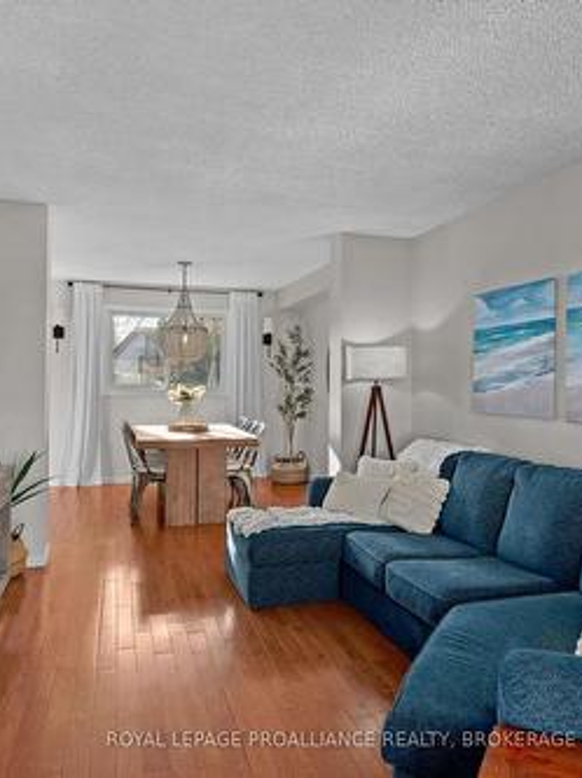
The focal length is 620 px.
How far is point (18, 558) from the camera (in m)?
3.982
